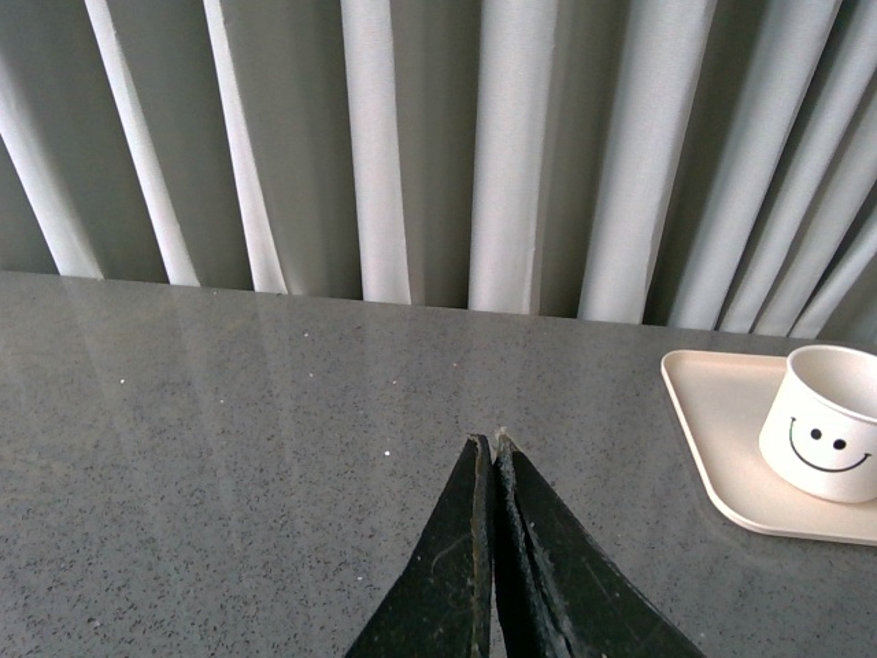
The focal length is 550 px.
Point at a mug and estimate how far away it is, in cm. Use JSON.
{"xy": [822, 424], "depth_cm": 37.6}
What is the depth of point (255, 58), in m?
0.508
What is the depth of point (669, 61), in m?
0.464
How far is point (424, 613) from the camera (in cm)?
6.0
